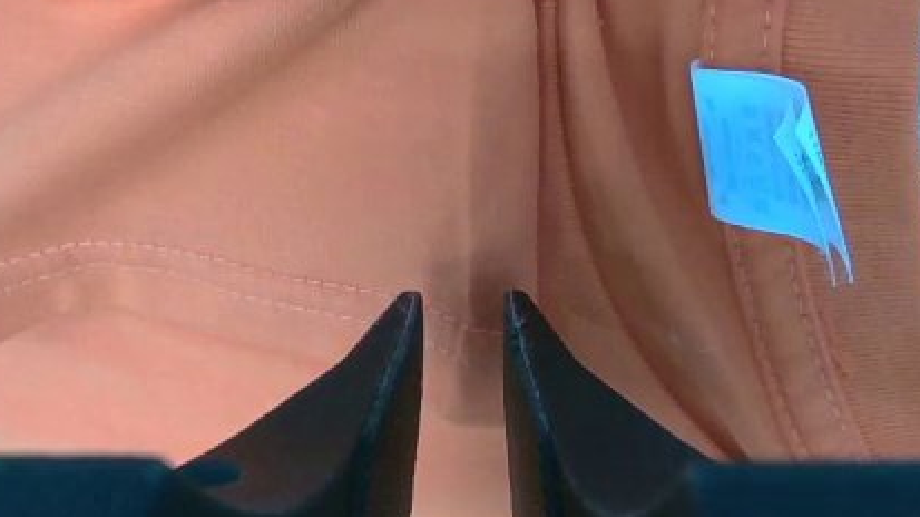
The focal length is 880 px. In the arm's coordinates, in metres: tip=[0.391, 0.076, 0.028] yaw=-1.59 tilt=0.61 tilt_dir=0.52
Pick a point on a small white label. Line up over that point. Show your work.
Small white label: at (767, 177)
Going straight down, the gripper lands at: (485, 280)
Offset right in the image: about 0.046 m
Offset up in the image: about 0.029 m
Image right, in the arm's axes = (cos(yaw), sin(yaw)) = (cos(-1.59), sin(-1.59)) = (-0.019, -1.000)
Image up, in the arm's axes = (-sin(yaw), cos(yaw)) = (1.000, -0.019)
Move = offset right * image right + offset up * image up = 0.046 * (-0.019, -1.000) + 0.029 * (1.000, -0.019) = (0.028, -0.047) m
Target = tip + move = (0.391, 0.076) + (0.028, -0.047) = (0.419, 0.029) m
Distance to move = sqrt(0.028^2 + (-0.047)^2) = 0.055 m
Lined up already (within 0.02 m)? 0.055 >= 0.02, so no
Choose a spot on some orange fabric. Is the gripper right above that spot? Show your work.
Orange fabric: at (223, 1)
Going straight down, the gripper lands at: (485, 280)
Offset right in the image: about -0.045 m
Offset up in the image: about 0.049 m
Image right, in the arm's axes = (cos(yaw), sin(yaw)) = (cos(-1.59), sin(-1.59)) = (-0.019, -1.000)
Image up, in the arm's axes = (-sin(yaw), cos(yaw)) = (1.000, -0.019)
Move = offset right * image right + offset up * image up = -0.045 * (-0.019, -1.000) + 0.049 * (1.000, -0.019) = (0.050, 0.044) m
Target = tip + move = (0.391, 0.076) + (0.050, 0.044) = (0.441, 0.120) m
Distance to move = sqrt(0.050^2 + 0.044^2) = 0.067 m
Lined up (within 0.02 m)? 0.067 >= 0.02, so no
